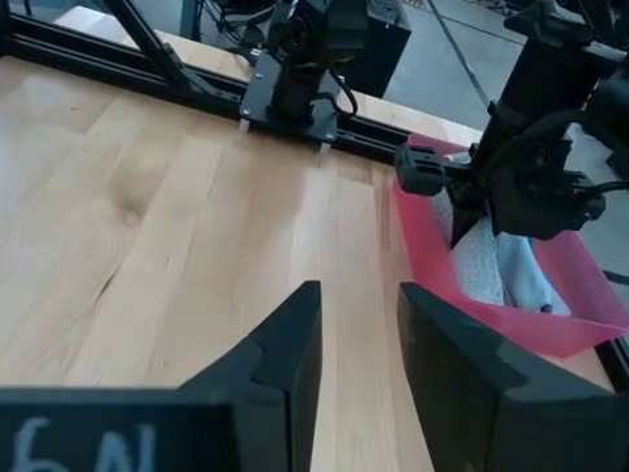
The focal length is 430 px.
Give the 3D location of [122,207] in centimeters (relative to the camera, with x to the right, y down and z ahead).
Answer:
(-17.9, -2.6, 39.3)

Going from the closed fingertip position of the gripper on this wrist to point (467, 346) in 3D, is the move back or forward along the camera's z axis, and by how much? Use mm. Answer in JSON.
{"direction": "back", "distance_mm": 39}

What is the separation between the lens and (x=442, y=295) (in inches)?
14.86

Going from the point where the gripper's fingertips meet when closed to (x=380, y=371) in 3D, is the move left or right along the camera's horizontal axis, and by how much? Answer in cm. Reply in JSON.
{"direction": "right", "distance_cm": 4.6}

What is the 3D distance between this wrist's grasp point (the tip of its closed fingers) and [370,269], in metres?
0.329

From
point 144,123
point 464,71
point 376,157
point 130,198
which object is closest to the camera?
point 130,198

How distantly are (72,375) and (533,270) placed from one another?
429 millimetres

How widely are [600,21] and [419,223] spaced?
0.226 meters

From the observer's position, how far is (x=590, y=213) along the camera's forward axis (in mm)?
333

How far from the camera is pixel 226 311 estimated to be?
0.349 meters

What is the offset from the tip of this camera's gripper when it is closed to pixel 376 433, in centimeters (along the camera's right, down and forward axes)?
(3.7, 12.9, 20.6)

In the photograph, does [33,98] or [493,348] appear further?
[33,98]

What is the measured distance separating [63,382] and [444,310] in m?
0.280

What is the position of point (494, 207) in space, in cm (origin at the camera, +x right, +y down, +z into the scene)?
(15.2, -2.4, 35.7)

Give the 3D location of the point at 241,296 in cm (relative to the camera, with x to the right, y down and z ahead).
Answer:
(-6.3, 5.2, 36.4)

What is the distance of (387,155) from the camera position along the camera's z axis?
58.0 cm

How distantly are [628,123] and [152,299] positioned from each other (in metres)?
0.361

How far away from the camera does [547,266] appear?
0.499m

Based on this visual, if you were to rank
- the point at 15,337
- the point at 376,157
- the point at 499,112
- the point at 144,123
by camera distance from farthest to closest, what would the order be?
the point at 376,157
the point at 144,123
the point at 499,112
the point at 15,337

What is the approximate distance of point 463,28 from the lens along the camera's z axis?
4.402 meters

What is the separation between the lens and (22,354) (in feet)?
0.917

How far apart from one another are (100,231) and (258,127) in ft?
0.820

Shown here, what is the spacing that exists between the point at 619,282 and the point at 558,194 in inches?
90.99

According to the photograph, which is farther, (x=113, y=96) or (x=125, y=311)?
(x=113, y=96)

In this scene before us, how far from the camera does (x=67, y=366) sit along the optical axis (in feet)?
0.928

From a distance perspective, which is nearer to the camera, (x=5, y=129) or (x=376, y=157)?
(x=5, y=129)

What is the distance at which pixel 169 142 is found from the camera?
480mm
